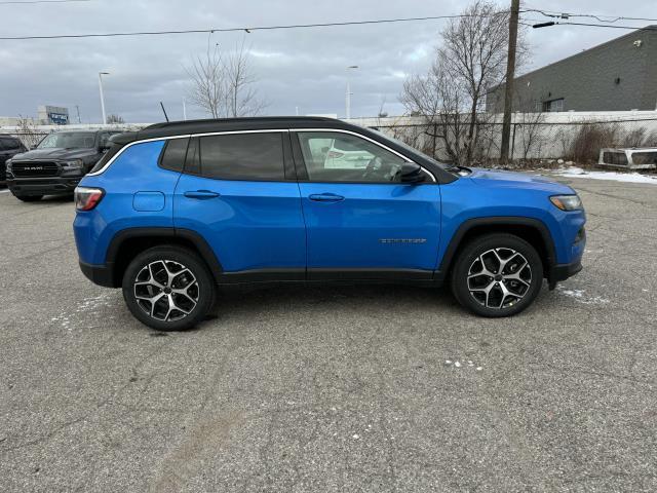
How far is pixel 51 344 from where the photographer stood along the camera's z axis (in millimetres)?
3797

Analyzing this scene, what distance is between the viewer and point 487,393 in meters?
2.94

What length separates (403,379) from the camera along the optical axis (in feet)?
10.3

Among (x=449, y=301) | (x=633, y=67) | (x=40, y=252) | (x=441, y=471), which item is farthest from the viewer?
(x=633, y=67)

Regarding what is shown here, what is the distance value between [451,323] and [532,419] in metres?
1.36

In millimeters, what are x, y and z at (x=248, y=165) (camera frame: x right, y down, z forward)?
(-652, -661, 3834)

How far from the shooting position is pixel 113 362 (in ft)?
11.4

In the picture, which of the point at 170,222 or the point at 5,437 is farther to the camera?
the point at 170,222

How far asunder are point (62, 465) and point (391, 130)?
2012 centimetres

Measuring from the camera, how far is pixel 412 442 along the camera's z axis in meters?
2.51

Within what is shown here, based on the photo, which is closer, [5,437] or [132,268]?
[5,437]

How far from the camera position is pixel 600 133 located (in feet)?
69.2

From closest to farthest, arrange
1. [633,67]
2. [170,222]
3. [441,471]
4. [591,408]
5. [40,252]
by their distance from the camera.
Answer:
[441,471] → [591,408] → [170,222] → [40,252] → [633,67]

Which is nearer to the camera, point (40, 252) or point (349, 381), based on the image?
point (349, 381)

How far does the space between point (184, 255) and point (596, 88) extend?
37.8 metres

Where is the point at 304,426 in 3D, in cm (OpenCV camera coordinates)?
(-14, 103, 267)

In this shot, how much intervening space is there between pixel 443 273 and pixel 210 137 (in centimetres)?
226

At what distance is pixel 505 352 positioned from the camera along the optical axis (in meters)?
3.45

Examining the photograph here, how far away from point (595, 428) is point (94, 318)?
4042mm

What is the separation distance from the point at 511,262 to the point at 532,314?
56 cm

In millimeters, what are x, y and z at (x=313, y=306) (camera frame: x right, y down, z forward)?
(-142, 573, 4457)

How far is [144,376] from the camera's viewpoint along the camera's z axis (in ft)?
10.7

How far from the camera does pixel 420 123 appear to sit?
68.4ft
